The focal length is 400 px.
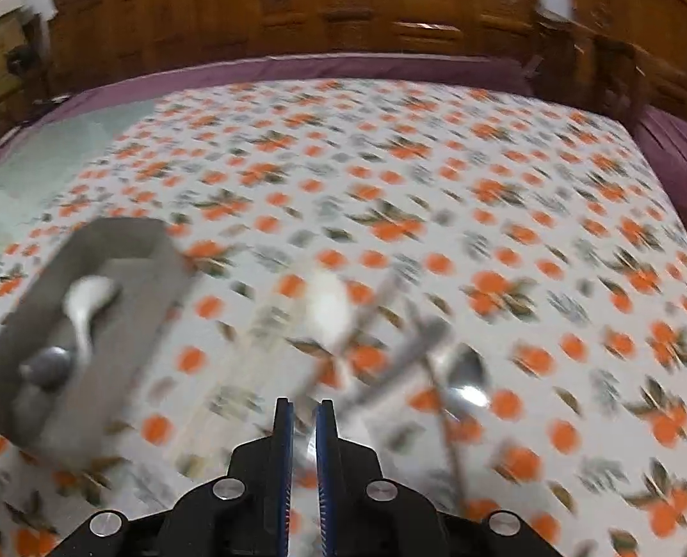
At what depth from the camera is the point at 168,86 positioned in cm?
111.2

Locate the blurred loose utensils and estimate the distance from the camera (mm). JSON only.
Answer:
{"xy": [409, 345], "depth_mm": 263}

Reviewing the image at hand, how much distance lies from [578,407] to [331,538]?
0.22 m

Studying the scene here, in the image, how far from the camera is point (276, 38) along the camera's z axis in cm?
115.7

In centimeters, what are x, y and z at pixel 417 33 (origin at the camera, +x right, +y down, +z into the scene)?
(24.4, -76.2, 104.0)

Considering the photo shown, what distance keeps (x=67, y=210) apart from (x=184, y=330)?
1.067 ft

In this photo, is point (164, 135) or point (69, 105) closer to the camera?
point (164, 135)

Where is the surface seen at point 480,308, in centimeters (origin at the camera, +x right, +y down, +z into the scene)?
(10.2, 2.1, 28.0)

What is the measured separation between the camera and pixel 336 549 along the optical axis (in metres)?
0.06

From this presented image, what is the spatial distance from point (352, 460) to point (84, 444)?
213 mm

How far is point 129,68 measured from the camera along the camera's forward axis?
1331mm

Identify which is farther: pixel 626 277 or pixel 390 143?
pixel 390 143

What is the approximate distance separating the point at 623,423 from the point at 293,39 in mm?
1347

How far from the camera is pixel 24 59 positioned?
3.758ft

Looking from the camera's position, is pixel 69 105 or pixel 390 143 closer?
pixel 390 143

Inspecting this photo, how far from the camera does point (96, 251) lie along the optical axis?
331 millimetres

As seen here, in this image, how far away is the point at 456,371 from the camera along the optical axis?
0.804ft

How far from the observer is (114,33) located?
124.7 cm
